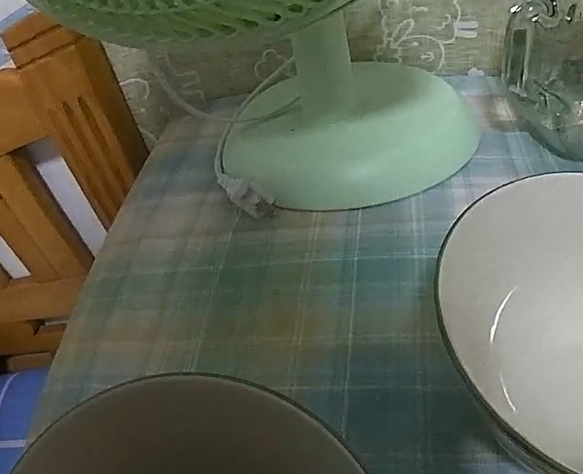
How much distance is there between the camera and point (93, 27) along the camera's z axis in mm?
214

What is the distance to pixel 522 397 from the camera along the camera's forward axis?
163 millimetres

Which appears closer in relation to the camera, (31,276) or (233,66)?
(233,66)

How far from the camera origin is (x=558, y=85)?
0.261m

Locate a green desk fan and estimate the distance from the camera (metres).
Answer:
[352, 149], 0.294 metres

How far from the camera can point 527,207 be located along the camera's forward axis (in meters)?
0.165

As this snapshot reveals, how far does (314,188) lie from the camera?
0.289m

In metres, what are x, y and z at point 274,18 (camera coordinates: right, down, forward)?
(-0.011, -0.097, 0.205)

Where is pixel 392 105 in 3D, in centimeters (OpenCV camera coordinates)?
(6.3, -9.1, 32.3)

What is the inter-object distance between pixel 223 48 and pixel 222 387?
0.553 feet

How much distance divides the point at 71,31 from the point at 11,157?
0.175 m

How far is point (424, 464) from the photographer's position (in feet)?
0.544

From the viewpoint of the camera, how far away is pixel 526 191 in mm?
166

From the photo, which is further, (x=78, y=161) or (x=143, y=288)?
(x=78, y=161)

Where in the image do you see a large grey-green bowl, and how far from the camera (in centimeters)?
(183, 471), 13.3 centimeters

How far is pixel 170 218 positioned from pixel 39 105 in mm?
223

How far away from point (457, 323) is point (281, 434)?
58 millimetres

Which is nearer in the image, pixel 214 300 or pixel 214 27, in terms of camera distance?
pixel 214 27

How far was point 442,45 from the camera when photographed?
1.264 ft
